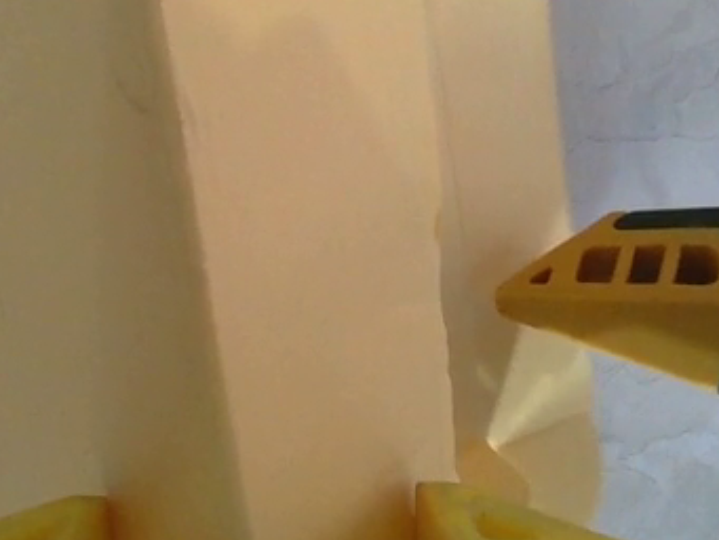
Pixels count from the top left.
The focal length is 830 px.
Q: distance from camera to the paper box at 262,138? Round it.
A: 7 centimetres
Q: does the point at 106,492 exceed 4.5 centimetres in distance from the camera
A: yes
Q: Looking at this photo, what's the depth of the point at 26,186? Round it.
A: 9 centimetres
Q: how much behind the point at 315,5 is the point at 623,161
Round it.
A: 23 centimetres
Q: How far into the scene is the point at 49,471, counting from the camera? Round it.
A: 10 centimetres
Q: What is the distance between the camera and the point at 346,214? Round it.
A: 8 centimetres
